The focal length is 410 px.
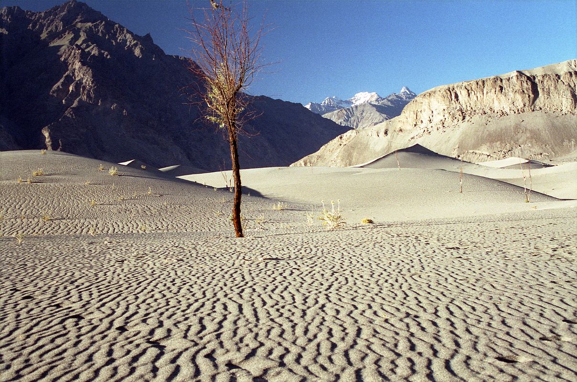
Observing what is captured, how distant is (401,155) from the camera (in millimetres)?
57781

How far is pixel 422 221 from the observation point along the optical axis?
14.4 m

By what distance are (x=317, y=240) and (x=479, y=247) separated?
3.63 metres

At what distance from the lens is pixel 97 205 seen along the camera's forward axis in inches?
696

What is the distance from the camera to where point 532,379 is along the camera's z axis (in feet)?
9.45

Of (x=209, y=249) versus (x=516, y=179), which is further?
(x=516, y=179)

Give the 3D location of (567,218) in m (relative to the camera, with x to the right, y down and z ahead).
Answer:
(8.44, 0.85, 12.29)

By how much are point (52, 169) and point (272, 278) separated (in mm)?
20943

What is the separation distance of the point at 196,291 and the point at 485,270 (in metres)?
4.28

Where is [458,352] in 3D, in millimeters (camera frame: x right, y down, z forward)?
(1407, 1340, 3367)

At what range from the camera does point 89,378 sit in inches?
118

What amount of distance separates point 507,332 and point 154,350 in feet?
10.4

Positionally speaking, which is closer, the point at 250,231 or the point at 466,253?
the point at 466,253

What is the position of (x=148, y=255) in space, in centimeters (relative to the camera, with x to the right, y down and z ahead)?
(-286, 132, 833)

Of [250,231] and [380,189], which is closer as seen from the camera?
[250,231]

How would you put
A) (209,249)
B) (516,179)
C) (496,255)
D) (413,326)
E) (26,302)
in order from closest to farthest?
(413,326), (26,302), (496,255), (209,249), (516,179)

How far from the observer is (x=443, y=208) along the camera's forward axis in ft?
68.6

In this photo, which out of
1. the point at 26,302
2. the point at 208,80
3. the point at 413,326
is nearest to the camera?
the point at 413,326

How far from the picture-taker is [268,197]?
26250 mm

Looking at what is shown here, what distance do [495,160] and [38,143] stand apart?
86987 millimetres

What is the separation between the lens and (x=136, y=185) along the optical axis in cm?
2186

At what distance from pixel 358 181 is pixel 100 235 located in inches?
849

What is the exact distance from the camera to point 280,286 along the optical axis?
5625 millimetres
